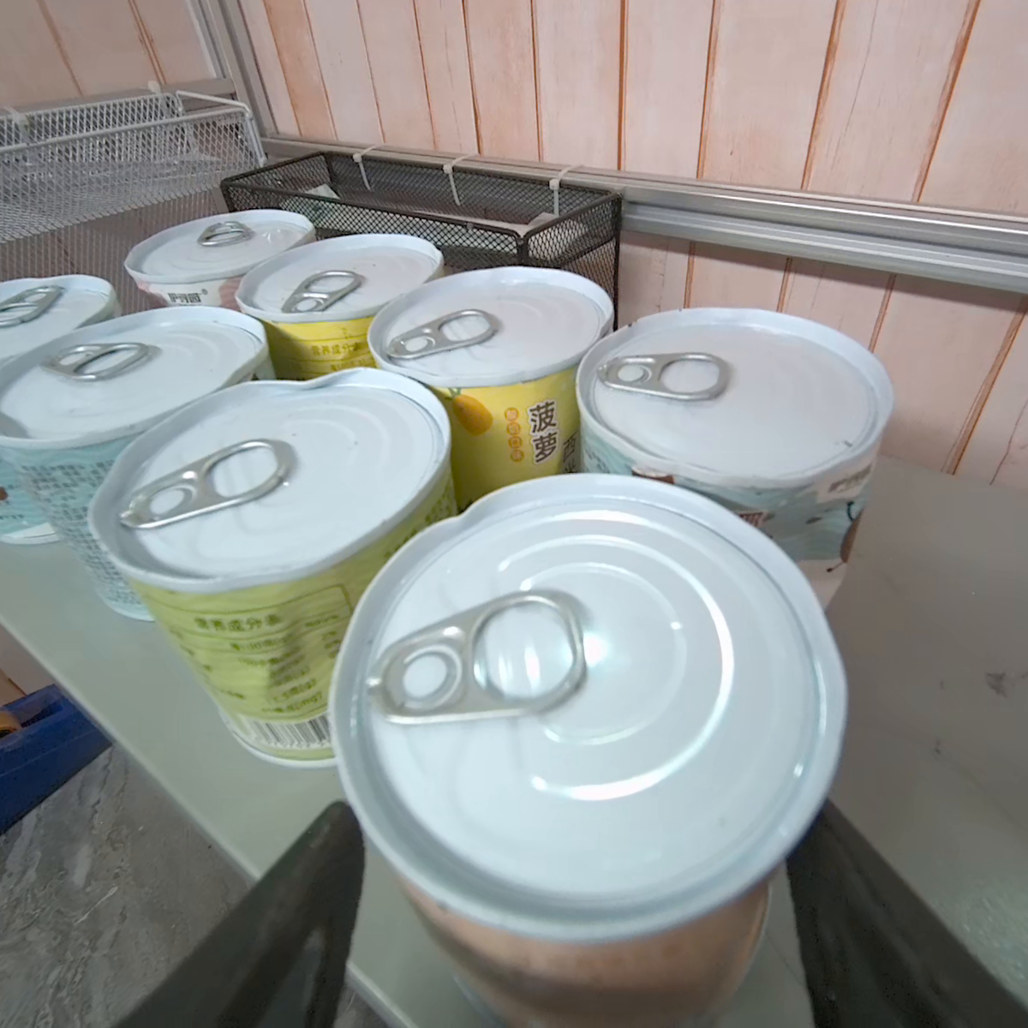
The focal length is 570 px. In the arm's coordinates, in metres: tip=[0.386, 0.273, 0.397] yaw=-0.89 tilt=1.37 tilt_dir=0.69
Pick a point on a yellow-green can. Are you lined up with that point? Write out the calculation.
Yellow-green can: pixel (279, 553)
Spot straight below the gripper: (556, 830)
Gap right in the image ≈ -0.050 m
Gap up in the image ≈ 0.038 m
Image right, in the arm's axes = (cos(yaw), sin(yaw)) = (cos(-0.89), sin(-0.89)) = (0.629, -0.777)
Image up, in the arm's axes = (-sin(yaw), cos(yaw)) = (0.777, 0.629)
Move = gap right * image right + gap up * image up = -0.050 * (0.629, -0.777) + 0.038 * (0.777, 0.629) = (-0.002, 0.063) m
Target = tip + move = (0.386, 0.273) + (-0.002, 0.063) = (0.384, 0.336) m
Distance to move = sqrt((-0.002)^2 + 0.063^2) = 0.063 m
Lined up (within 0.02 m)? 0.063 >= 0.02, so no
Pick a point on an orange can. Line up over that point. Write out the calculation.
Orange can: pixel (582, 711)
Spot straight below the gripper: (556, 830)
Gap right in the image ≈ 0.005 m
Gap up in the image ≈ 0.003 m
Image right, in the arm's axes = (cos(yaw), sin(yaw)) = (cos(-0.89), sin(-0.89)) = (0.629, -0.777)
Image up, in the arm's axes = (-sin(yaw), cos(yaw)) = (0.777, 0.629)
Move = gap right * image right + gap up * image up = 0.005 * (0.629, -0.777) + 0.003 * (0.777, 0.629) = (0.005, -0.002) m
Target = tip + move = (0.386, 0.273) + (0.005, -0.002) = (0.391, 0.271) m
Distance to move = sqrt(0.005^2 + (-0.002)^2) = 0.005 m
Lined up to begin with (within 0.02 m)? 0.005 < 0.02, so yes
